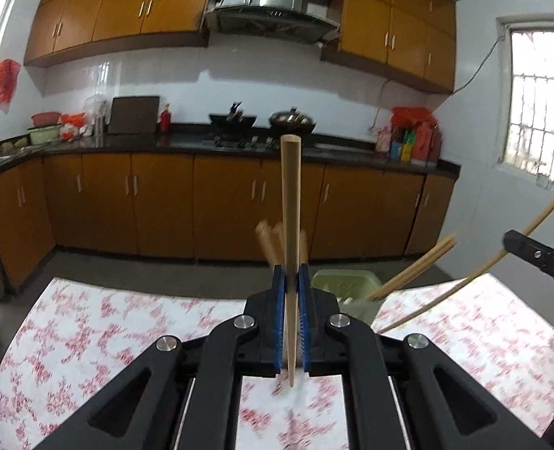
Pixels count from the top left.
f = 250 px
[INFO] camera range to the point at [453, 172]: 1651mm
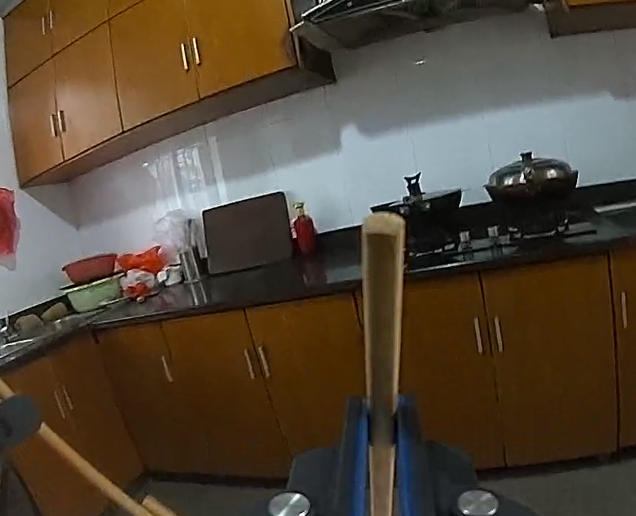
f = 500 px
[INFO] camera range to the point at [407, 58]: 1866mm
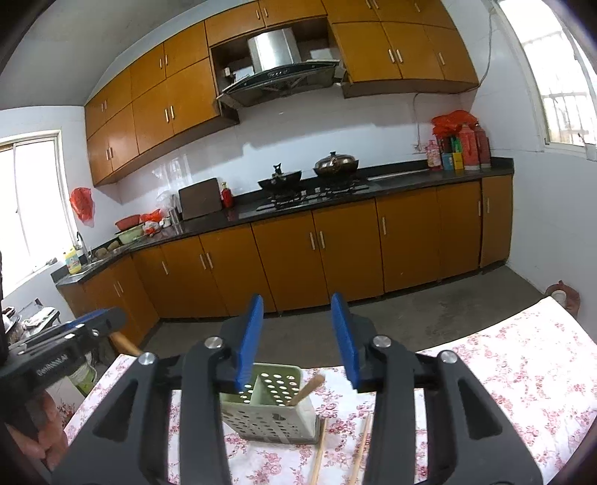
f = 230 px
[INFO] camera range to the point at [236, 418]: 230mm
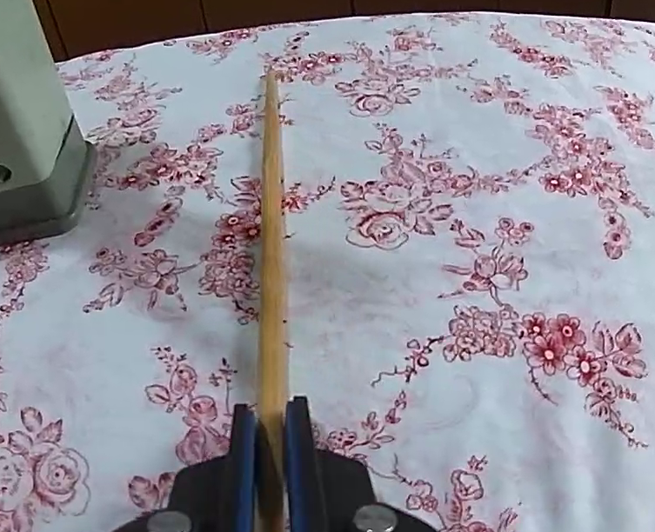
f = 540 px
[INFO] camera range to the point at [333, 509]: 80mm
